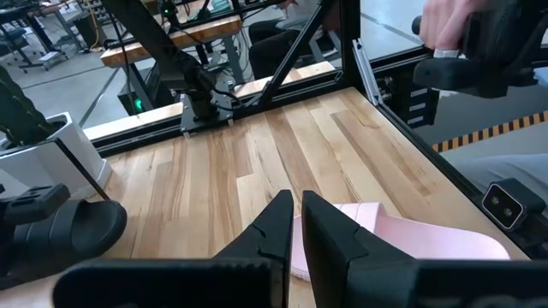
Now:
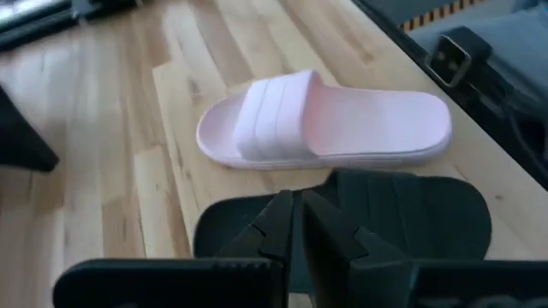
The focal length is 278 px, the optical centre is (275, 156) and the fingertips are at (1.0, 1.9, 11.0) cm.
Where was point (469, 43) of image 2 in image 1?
[521, 195]
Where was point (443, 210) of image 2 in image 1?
out of view
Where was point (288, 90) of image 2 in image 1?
[360, 215]
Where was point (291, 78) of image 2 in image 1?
[362, 206]
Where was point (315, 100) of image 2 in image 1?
[381, 227]
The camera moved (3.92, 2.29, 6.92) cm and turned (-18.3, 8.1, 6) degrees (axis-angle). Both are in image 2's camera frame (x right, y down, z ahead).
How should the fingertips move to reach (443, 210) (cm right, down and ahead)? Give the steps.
Match in image 1: out of view, so can't triangulate
Depth ≈ 20.7 cm
Right of the camera = (x − centre x) × depth ÷ focal length = (443 − 275) × 20.7 ÷ 278 = 12.5 cm
Down from the camera = (y − centre y) × depth ÷ focal length = (210 − 156) × 20.7 ÷ 278 = 4.0 cm
From the fingertips = (right, down, depth) − fingertips = (12.5, 4.0, 20.7) − (1.0, 1.9, 11.0) = (11.5, 2.1, 9.7) cm
Would the fingertips close on that exact spot? no
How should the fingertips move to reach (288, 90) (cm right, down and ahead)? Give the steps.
Match in image 1: (360, 215)
Lens distortion: small
Without the rotation = (360, 215) rotated by (18.3, -8.1, -6) degrees = (318, 118)
Shift in x = 318 − 288 = 30 px
Pixels from centre = 318 − 275 = 43 px
Depth = (focal length × move right − pixels from centre × move ahead) ÷ shift = (278 × 3.92 − 43 × 6.92) ÷ 30 = (1089.76 − 297.56) ÷ 30 = 792.2 ÷ 30 = 26.4 cm
Right of the camera = (x − centre x) × depth ÷ focal length = (288 − 275) × 26.4 ÷ 278 = 1.2 cm
Down from the camera = (y − centre y) × depth ÷ focal length = (90 − 156) × 26.4 ÷ 278 = -6.3 cm
From the fingertips = (right, down, depth) − fingertips = (1.2, -6.3, 26.4) − (1.0, 1.9, 11.0) = (0.2, -8.2, 15.4) cm
Would the fingertips close on that exact spot? no
